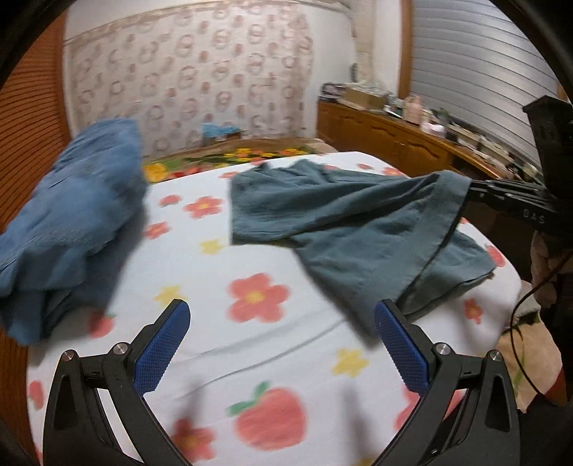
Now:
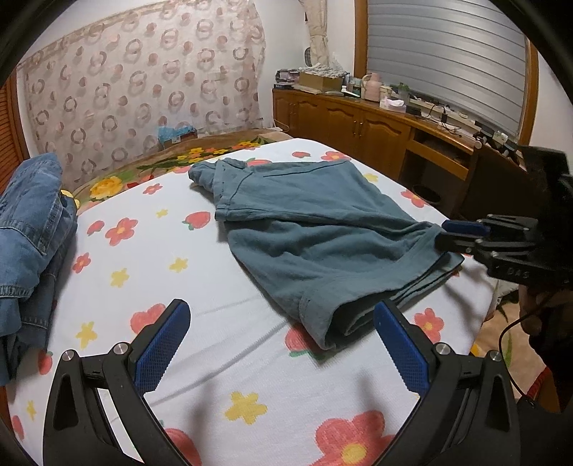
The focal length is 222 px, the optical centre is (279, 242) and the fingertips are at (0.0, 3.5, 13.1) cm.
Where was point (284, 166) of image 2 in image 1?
[355, 174]
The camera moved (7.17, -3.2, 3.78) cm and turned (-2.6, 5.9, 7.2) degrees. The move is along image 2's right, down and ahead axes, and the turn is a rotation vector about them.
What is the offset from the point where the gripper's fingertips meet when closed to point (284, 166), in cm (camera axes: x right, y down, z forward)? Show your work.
Match in image 1: (355, 174)
Lens distortion: too large to triangulate
Depth by eye ≈ 32.8 cm
Right of the camera ≈ 0.8 cm
Down from the camera ≈ -11.7 cm
Offset = (right, down, depth) - fingertips = (0.8, -11.7, 32.8) - (0.0, 3.5, 13.1) = (0.8, -15.2, 19.7) cm
Is that point where the fingertips would close? no
